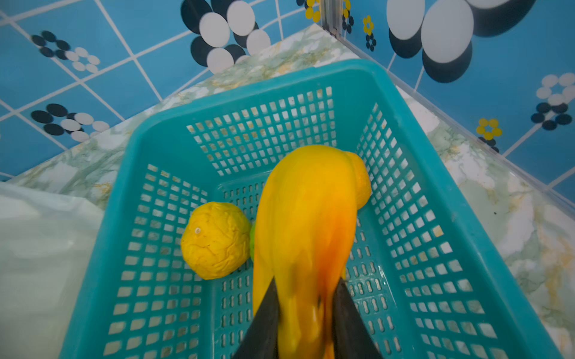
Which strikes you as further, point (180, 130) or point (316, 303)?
point (180, 130)

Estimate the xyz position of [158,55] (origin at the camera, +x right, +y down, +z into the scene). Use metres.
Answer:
(-0.270, -0.207, 0.373)

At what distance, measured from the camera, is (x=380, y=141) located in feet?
0.636

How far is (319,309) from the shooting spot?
7.2 cm

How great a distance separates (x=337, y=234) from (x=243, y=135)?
18.8 cm

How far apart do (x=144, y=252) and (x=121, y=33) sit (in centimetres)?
36.4

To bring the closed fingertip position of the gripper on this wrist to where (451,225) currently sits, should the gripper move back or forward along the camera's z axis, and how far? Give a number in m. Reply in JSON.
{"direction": "forward", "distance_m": 0.030}

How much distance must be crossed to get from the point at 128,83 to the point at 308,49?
351mm

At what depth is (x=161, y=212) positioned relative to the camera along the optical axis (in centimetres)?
20.2

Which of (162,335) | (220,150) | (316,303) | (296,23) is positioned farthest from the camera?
(296,23)

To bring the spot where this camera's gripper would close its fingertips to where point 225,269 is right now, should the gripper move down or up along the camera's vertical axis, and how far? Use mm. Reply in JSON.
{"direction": "down", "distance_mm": 33}

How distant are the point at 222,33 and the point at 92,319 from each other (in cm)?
44.1

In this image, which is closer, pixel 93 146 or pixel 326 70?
pixel 326 70

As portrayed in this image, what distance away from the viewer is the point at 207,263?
175 mm

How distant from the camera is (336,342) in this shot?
0.073 m

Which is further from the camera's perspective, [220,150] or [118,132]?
[118,132]

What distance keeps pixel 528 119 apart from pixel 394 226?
229 millimetres

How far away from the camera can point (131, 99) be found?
39.7 centimetres

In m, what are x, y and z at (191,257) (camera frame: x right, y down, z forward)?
(-0.098, 0.069, 0.175)

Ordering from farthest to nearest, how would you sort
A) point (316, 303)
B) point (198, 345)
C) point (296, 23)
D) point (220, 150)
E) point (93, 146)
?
point (296, 23), point (93, 146), point (220, 150), point (198, 345), point (316, 303)

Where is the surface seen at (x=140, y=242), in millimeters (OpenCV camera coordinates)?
(-138, 55, 170)

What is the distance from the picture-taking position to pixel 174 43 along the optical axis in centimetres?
37.2

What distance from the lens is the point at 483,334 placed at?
0.113 meters

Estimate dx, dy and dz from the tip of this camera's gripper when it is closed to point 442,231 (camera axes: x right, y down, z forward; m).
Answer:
(0.095, -0.014, 0.042)

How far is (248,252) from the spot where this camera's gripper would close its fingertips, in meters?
0.118

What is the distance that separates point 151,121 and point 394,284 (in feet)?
0.947

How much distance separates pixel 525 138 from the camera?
10.14 inches
